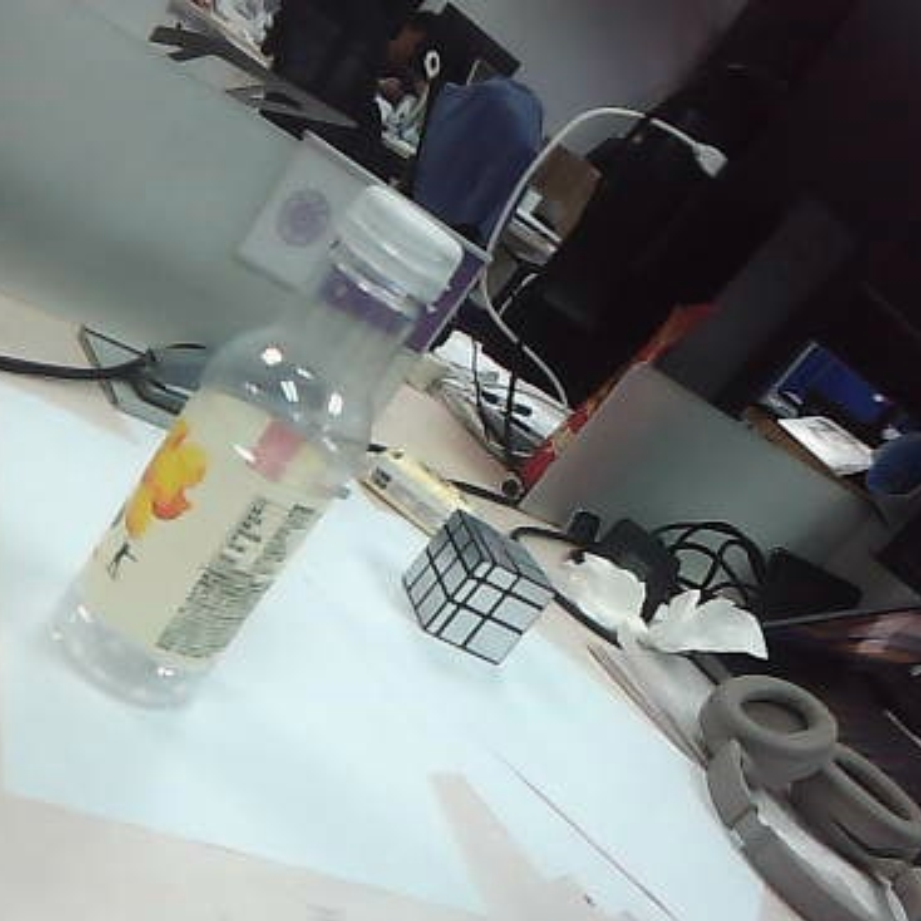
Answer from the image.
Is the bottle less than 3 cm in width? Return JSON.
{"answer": false}
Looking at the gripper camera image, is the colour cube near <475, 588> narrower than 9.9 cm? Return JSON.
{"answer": true}
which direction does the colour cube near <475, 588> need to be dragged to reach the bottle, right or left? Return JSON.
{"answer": "left"}
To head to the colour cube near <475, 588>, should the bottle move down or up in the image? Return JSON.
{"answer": "down"}
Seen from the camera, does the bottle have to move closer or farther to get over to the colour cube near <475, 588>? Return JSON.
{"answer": "farther"}
